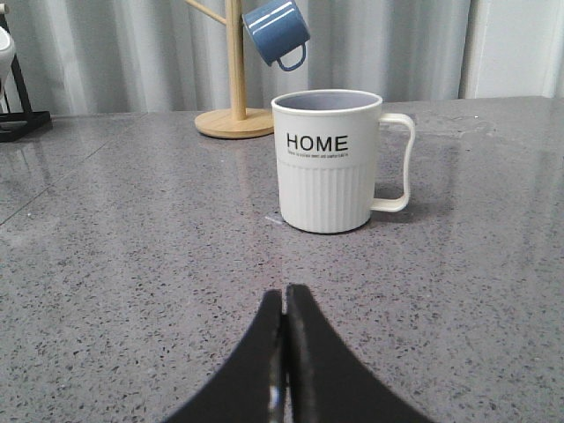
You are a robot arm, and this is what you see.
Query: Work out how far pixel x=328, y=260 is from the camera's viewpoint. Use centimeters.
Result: Close to 30.6 cm.
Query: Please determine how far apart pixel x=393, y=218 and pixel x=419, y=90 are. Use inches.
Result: My estimate is 20.0 in.
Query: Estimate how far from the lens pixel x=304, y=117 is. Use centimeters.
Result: Close to 30.0 cm.
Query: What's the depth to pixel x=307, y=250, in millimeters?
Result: That's 318 mm.
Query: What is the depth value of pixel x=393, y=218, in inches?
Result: The camera is 14.2 in from pixel x=393, y=218.
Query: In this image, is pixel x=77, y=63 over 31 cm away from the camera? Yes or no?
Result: Yes
